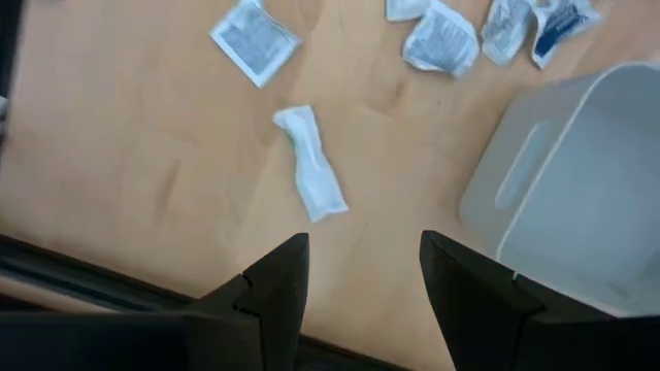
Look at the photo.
Camera-to-grey bin at (578,186) range (cm)?

26.7 centimeters

Estimate the camera's range to the long pale sachet at (310,176). Use cm.

25.5 centimeters

I want to know how far the surface at (196,260) is from the camera. Use cm.

27.5 centimeters

Need depth of the surface at (109,22) from the camera. Use cm.

22.5 centimeters

